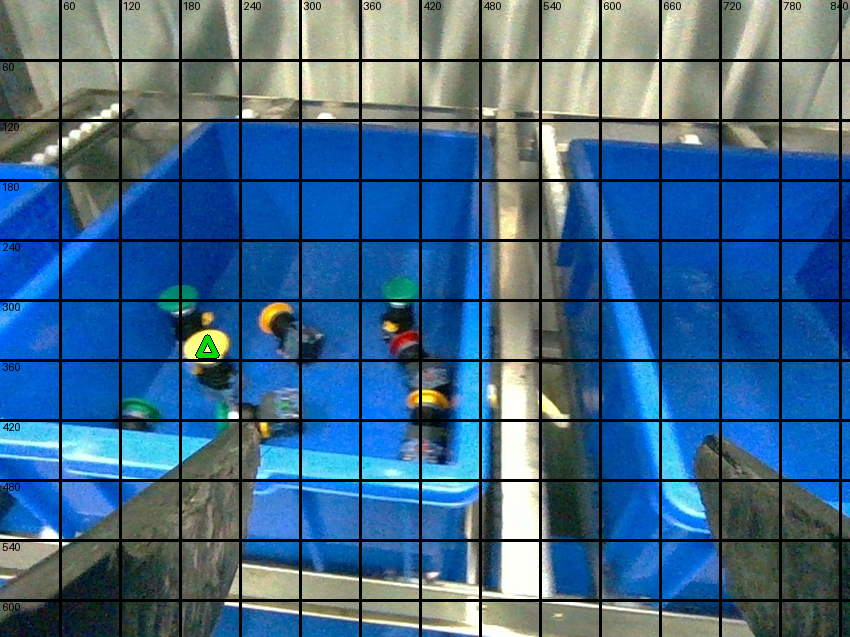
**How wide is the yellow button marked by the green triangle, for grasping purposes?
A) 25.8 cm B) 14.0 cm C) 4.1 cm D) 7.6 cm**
C

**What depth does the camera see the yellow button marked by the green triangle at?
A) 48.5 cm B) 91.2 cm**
A

